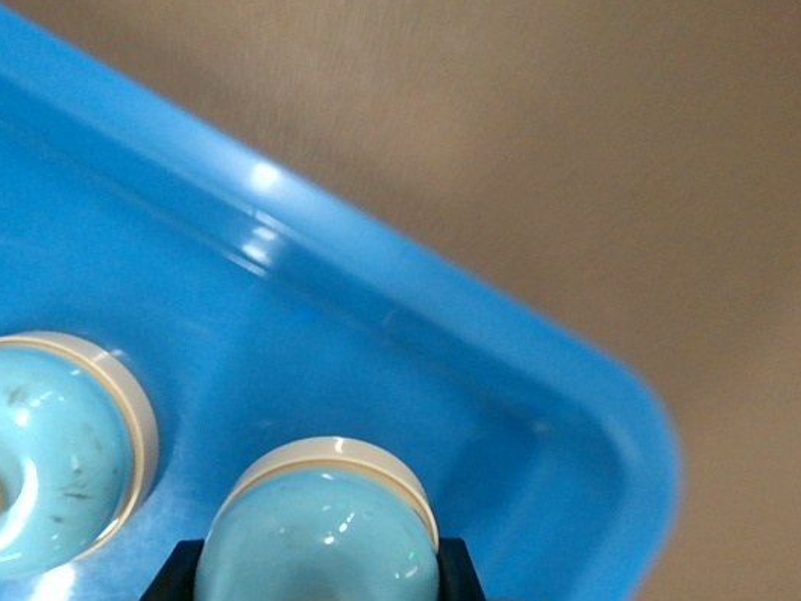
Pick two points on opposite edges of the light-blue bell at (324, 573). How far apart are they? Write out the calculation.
True size: about 5.3 cm
Edges: (197, 573), (439, 573)
Size in pixels = 439 - 197 = 242 px
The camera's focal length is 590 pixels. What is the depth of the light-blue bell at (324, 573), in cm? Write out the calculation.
Distance = focal length * true size / size in pixels = 590 * 5.3 / 242 = 12.9 cm
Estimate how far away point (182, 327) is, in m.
0.169
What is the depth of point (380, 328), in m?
0.169
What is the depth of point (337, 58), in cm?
16.6
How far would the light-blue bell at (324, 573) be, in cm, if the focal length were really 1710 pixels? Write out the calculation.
Distance = focal length * true size / size in pixels = 1710 * 5.3 / 242 = 37.5 cm
